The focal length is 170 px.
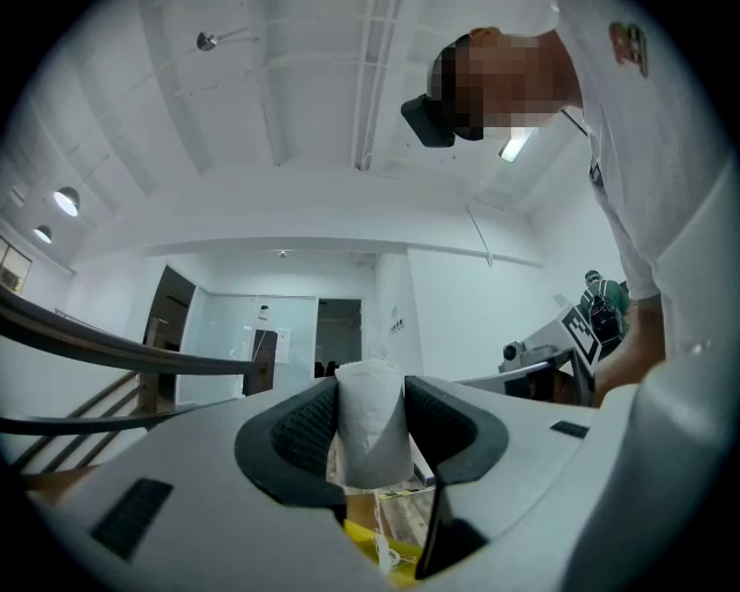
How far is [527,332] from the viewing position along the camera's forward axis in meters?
1.83

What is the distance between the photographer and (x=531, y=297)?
2073 millimetres

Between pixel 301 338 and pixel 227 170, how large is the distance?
138.25 inches

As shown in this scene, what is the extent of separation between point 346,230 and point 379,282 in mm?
1963

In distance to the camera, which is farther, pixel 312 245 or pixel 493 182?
pixel 493 182

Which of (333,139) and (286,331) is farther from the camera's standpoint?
(286,331)

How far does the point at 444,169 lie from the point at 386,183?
1054 mm

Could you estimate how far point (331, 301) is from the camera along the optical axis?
406.4 centimetres

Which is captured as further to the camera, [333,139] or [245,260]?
[245,260]

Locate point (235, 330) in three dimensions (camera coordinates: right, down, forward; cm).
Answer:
(-305.1, 77.6, 329.5)

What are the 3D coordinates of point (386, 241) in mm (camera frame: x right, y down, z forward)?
(169, -616, 1918)

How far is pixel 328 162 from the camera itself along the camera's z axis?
2380mm

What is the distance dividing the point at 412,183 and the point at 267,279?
3698mm

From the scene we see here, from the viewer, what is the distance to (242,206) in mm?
1856

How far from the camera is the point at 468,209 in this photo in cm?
247.0

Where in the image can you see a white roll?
(372,423)

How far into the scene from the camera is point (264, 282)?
3781 mm

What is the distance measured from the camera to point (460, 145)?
201.8 cm

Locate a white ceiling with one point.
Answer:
(288, 104)
